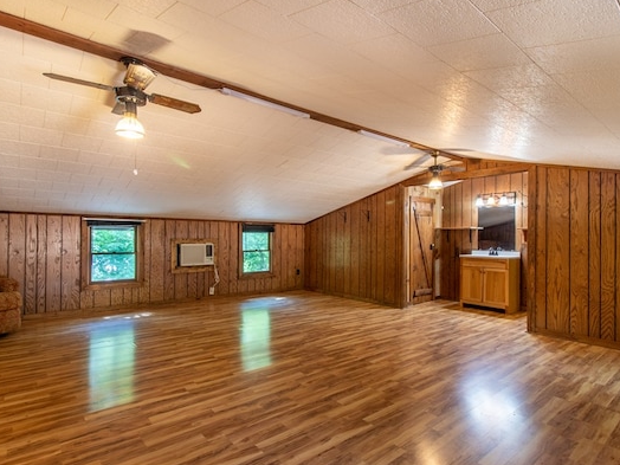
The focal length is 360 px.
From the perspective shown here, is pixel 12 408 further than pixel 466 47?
Yes

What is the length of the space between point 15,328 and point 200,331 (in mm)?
2167

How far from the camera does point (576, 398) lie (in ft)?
9.01

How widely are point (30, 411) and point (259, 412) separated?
1.57 metres

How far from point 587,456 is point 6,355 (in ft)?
15.9

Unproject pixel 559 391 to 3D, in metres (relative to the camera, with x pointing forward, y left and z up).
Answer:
(2.87, -1.97, -1.25)

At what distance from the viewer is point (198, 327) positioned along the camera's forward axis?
479 centimetres

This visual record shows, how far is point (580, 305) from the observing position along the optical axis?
4.32m

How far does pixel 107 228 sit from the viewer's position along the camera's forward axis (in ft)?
19.8

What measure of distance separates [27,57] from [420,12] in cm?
255

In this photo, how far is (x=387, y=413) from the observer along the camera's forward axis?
247 centimetres

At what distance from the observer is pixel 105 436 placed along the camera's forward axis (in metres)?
2.17

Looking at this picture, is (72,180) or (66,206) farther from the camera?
(66,206)

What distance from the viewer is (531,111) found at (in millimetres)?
2255

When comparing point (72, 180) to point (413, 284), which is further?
point (413, 284)

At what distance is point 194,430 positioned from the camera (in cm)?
225

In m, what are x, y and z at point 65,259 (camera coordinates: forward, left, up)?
(5.56, 3.74, -0.42)

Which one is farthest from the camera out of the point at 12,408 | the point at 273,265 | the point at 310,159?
the point at 273,265

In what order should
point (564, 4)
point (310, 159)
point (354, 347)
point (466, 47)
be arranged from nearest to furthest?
point (564, 4)
point (466, 47)
point (354, 347)
point (310, 159)

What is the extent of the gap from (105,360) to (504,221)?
6344 millimetres

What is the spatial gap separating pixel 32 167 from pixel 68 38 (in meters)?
2.43

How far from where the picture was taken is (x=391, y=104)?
280 centimetres

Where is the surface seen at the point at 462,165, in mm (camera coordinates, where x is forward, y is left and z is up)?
(5408, -2249, 996)
